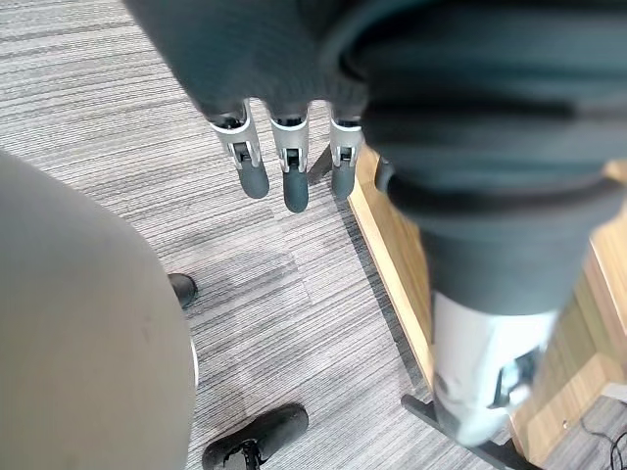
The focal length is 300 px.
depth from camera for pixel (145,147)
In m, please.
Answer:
roughly 0.522 meters
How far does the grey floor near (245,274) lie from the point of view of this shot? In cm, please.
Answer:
roughly 55.6 centimeters
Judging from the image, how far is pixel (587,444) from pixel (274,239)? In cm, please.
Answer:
roughly 103.8 centimeters
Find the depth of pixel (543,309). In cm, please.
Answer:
roughly 6.1 centimeters
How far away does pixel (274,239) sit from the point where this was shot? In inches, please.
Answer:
roughly 23.0 inches
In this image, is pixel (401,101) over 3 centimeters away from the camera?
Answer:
yes
